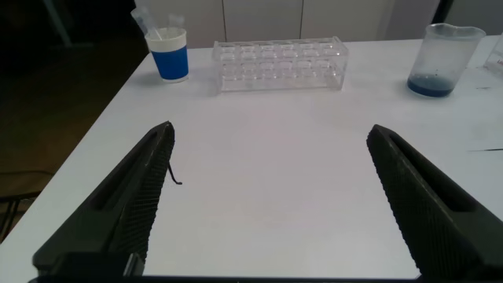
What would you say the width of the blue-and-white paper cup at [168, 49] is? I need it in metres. I'd say 0.062 metres.
